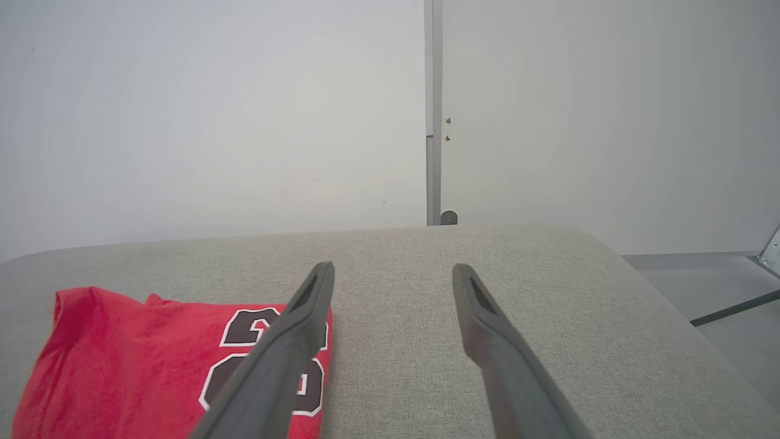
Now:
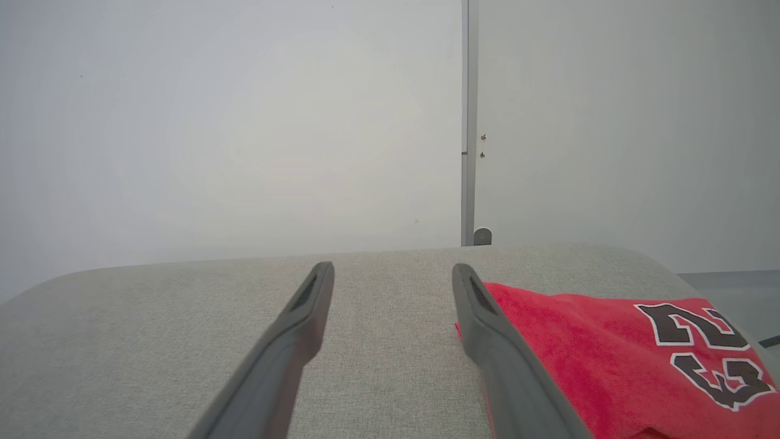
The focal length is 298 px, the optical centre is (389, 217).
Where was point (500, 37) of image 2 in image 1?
[465, 21]
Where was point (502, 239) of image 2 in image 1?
[466, 220]
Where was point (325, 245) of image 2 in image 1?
[294, 226]
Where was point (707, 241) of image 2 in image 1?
[657, 224]
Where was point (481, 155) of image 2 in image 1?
[446, 138]
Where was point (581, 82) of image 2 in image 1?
[542, 69]
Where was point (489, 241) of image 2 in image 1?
[454, 222]
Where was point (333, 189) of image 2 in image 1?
[300, 170]
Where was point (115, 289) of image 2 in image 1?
[74, 268]
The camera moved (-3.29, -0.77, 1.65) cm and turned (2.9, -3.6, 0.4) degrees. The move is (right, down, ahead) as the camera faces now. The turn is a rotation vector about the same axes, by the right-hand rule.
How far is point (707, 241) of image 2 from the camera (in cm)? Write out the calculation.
Same point in image 1: (657, 224)
Lens distortion: too large to triangulate
Depth by eye ≈ 73.8 cm
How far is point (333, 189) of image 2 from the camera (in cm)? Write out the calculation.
Same point in image 1: (300, 170)
Lens distortion: small
With the camera's turn undone = (300, 170) rotated by (-2.9, 3.6, -0.4) degrees = (320, 187)
Shift in x = 320 - 333 = -13 px
Pixels from centre = 320 - 389 = -69 px
Depth = (focal length × move right - pixels from centre × move ahead) / shift = (298 × (-3.29) - (-69) × 1.65) / (-13) = (-980.42 - (-113.85)) / (-13) = -866.57 / (-13) = 66.7 cm
